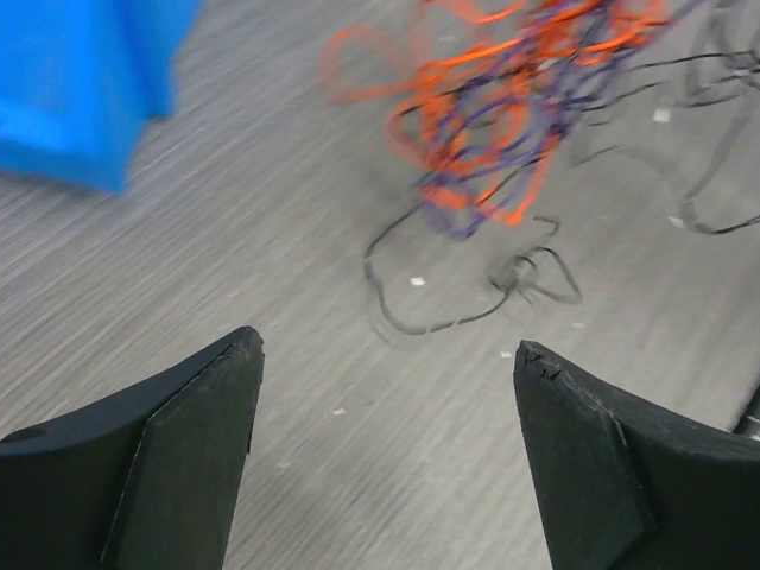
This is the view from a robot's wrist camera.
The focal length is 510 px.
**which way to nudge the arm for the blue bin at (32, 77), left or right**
For the blue bin at (32, 77), it's left.

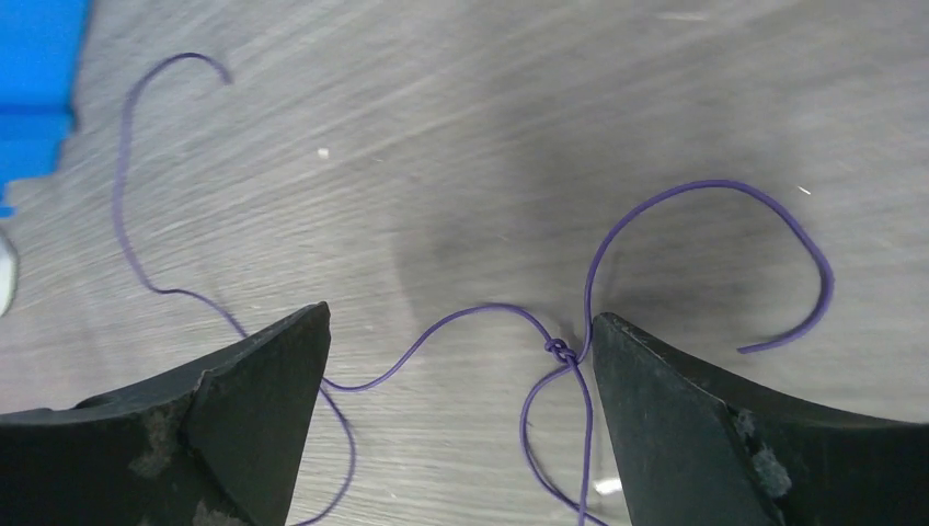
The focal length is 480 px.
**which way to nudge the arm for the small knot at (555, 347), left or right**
For the small knot at (555, 347), it's right.

